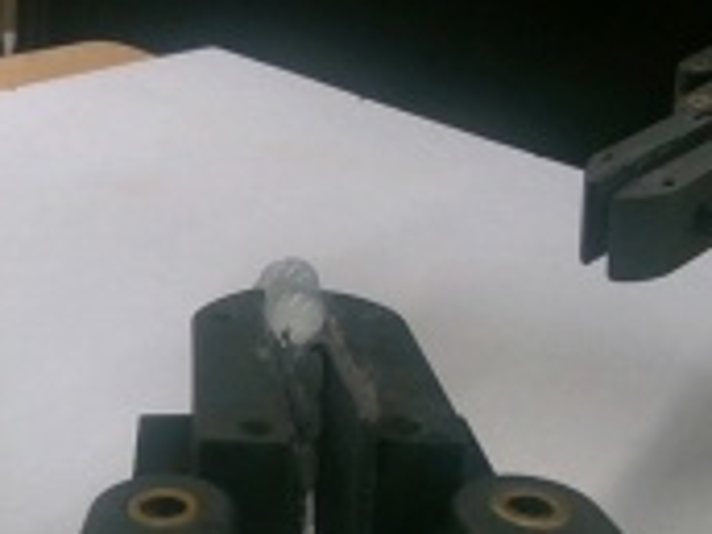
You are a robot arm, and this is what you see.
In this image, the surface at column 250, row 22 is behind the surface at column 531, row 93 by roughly 21 cm.
